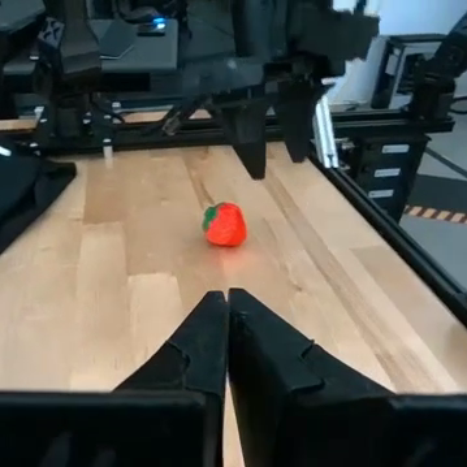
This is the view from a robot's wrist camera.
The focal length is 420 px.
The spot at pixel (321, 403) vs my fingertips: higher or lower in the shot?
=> Lower.
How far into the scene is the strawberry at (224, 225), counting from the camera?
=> Around 43.0 centimeters.
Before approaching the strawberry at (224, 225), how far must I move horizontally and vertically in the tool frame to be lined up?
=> 2.8 centimeters right and 7.9 centimeters down.
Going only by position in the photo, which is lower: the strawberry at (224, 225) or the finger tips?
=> The finger tips.
